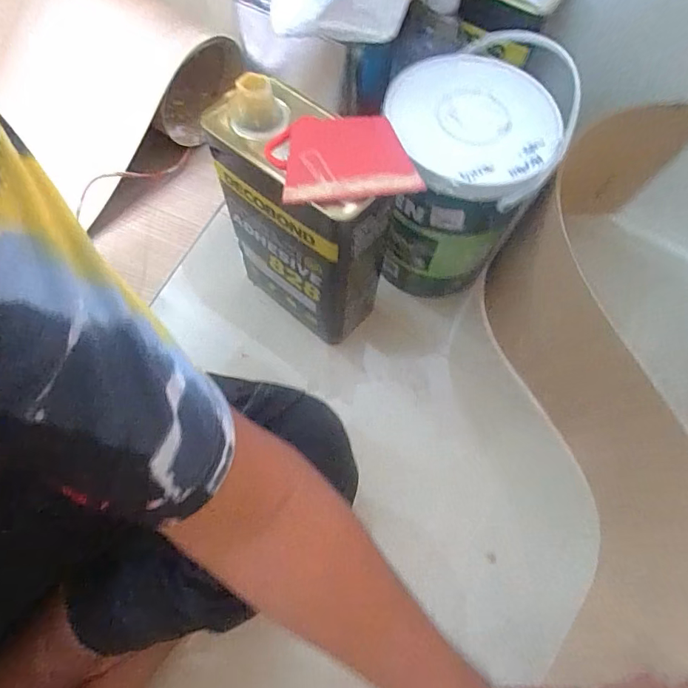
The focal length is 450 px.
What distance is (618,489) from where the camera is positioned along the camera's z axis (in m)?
0.454

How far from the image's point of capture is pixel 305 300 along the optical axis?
0.511m

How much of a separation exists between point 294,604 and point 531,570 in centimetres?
32.0

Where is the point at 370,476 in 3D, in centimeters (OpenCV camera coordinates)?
(3.1, 15.4, 52.8)

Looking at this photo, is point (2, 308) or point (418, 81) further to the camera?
point (418, 81)

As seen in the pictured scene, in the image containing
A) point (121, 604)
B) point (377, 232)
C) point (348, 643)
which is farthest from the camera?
point (377, 232)

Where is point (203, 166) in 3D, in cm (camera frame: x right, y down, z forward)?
(-20.8, -26.4, 67.1)

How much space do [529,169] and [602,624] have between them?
433 millimetres

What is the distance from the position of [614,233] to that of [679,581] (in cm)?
44.2

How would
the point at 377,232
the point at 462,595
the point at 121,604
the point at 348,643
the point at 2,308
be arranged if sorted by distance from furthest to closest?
1. the point at 462,595
2. the point at 377,232
3. the point at 121,604
4. the point at 348,643
5. the point at 2,308

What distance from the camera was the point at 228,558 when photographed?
24.2cm

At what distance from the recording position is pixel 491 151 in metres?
0.430

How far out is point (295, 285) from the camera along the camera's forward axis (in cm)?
49.9

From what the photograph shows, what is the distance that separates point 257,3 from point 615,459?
0.595m

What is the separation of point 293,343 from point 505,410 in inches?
10.63

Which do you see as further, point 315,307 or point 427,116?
point 315,307

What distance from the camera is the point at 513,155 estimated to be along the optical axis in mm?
429

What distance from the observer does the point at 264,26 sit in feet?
1.561

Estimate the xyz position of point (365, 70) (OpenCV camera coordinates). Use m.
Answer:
(0.023, -0.297, 0.491)

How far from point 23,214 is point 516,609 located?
1.718 feet

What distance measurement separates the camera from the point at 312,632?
27.2 cm

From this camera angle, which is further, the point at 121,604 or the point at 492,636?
the point at 492,636

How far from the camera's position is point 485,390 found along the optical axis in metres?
0.545
